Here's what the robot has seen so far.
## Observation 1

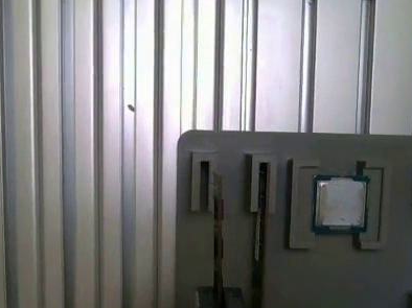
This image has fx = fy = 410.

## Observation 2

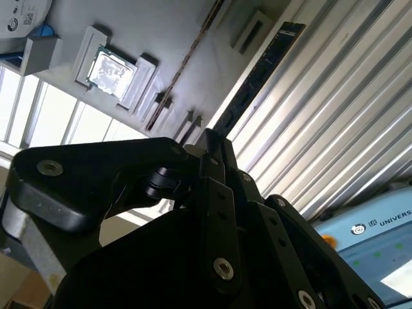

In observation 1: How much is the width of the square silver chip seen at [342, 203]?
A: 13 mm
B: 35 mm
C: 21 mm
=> B
